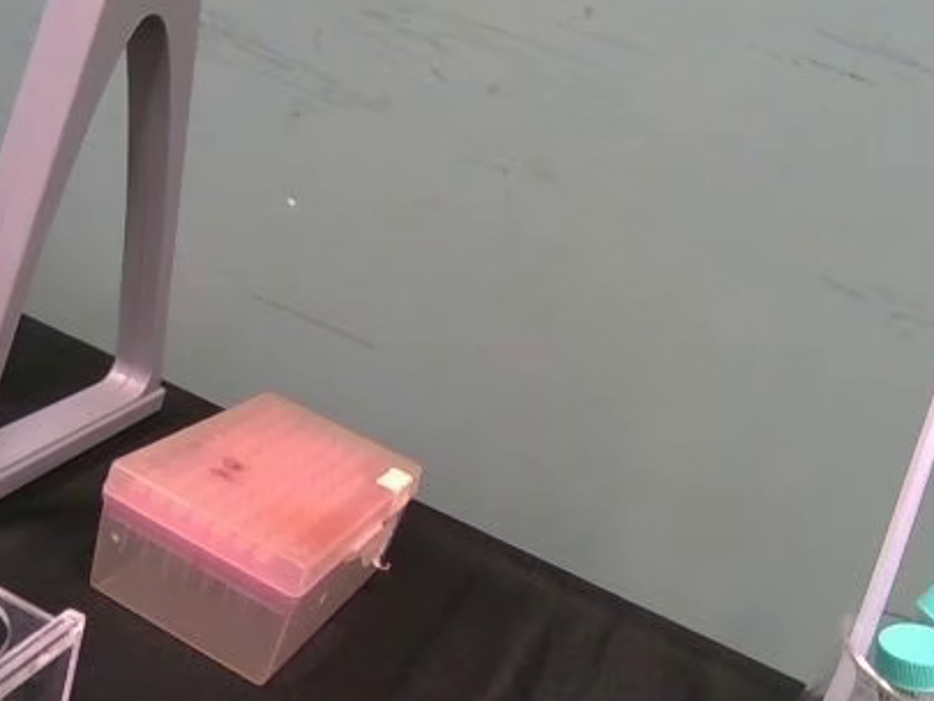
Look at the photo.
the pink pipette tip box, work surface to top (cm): 6
